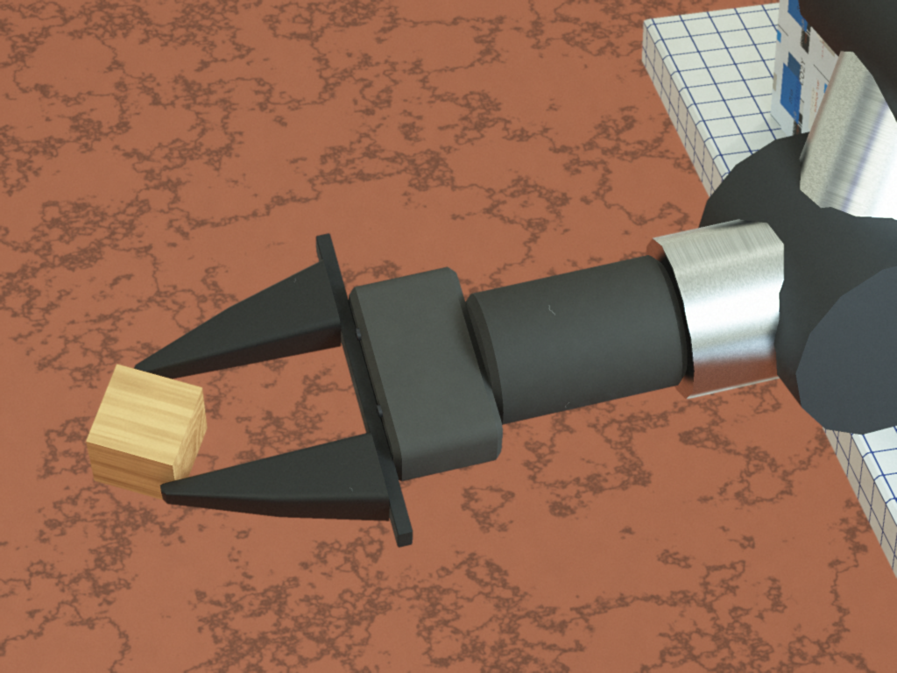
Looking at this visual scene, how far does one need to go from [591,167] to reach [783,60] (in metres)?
1.46

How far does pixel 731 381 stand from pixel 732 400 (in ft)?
5.06

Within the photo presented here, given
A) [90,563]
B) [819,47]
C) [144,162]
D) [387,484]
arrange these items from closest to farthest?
[387,484] < [819,47] < [90,563] < [144,162]

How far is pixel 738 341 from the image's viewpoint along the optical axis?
109.4 cm

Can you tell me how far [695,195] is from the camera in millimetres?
2889

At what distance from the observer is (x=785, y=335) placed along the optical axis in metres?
1.09

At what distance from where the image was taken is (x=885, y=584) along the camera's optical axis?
2.46m

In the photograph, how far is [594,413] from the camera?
2.63 metres

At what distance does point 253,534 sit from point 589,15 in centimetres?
89.1

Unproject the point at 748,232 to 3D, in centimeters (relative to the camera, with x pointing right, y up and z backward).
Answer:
(11.6, 4.0, -110.7)

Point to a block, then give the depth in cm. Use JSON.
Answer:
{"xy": [145, 431], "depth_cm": 107.3}

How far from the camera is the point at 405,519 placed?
3.513 feet

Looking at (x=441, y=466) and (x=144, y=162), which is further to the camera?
(x=144, y=162)

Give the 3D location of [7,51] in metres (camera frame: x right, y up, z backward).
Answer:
(-0.476, 0.308, -3.097)

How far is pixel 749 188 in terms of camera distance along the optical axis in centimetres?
112.4

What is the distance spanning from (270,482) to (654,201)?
1.84 metres

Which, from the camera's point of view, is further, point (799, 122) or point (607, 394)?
point (799, 122)

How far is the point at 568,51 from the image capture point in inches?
121.75
